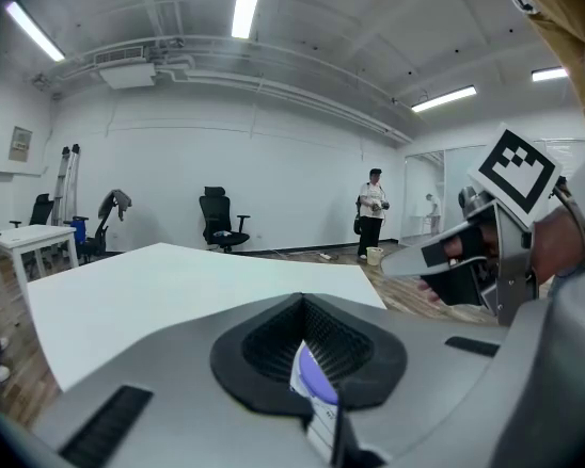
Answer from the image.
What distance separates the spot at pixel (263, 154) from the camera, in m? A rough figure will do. 2.51 m.
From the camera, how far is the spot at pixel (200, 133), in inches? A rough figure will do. Maybe 82 in.
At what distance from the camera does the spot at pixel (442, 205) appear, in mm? About 2836 mm.
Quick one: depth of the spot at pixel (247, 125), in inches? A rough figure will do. 90 in.
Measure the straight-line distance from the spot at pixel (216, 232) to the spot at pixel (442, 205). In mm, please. roughly 4672 mm
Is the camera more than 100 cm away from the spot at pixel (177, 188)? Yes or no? Yes
